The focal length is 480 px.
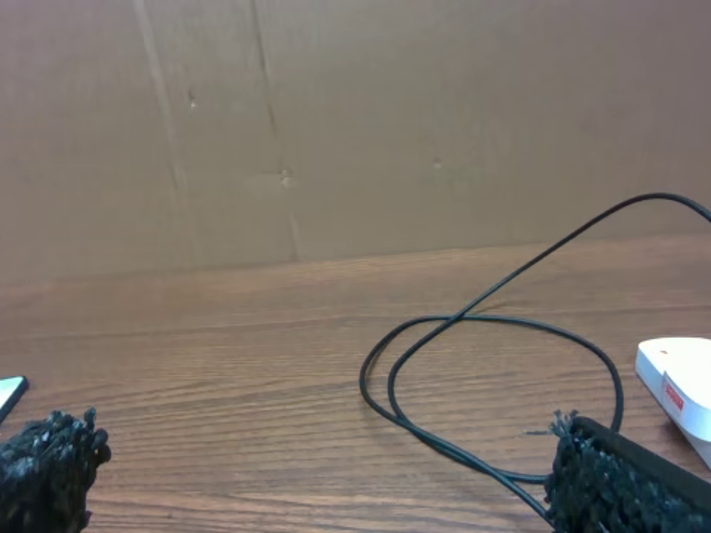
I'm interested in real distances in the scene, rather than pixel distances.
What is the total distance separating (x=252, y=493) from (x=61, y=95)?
0.547 m

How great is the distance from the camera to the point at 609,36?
51.4 cm

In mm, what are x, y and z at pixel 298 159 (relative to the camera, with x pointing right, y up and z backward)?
(-71, 133, -592)

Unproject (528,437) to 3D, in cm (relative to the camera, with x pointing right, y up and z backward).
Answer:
(11.6, -11.5, -32.9)

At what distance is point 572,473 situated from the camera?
92 mm

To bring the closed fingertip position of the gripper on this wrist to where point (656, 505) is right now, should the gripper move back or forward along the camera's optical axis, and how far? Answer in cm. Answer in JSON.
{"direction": "back", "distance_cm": 2.4}

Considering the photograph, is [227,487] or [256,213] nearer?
[227,487]

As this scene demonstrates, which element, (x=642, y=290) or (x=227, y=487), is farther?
(x=642, y=290)

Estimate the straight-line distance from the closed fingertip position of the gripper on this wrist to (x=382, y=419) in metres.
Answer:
0.280

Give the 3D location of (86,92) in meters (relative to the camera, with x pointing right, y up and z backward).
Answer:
(-0.337, 0.218, -0.580)

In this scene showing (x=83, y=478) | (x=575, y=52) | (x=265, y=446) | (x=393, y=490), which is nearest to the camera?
(x=83, y=478)

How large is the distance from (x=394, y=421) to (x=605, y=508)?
0.275 m

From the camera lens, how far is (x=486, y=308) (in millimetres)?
483

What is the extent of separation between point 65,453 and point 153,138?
58.9 centimetres

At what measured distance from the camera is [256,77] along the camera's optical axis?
0.558m

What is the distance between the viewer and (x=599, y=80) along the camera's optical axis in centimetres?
53.2

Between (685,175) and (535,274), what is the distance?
0.703ft

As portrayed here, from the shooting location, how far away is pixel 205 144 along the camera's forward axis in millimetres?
594

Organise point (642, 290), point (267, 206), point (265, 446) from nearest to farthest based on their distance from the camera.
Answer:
point (265, 446)
point (642, 290)
point (267, 206)

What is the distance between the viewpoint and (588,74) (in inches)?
20.85

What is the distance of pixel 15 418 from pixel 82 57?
0.422 m

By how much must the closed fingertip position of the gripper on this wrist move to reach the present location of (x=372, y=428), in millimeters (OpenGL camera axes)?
(18, -85, -261)

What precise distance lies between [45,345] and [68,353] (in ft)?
0.149

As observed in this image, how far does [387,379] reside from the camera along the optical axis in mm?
402

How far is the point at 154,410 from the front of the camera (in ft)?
1.326

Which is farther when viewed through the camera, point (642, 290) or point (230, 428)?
point (642, 290)

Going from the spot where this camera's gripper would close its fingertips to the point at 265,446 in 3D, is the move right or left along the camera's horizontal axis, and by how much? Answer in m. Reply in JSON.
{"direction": "left", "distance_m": 0.061}
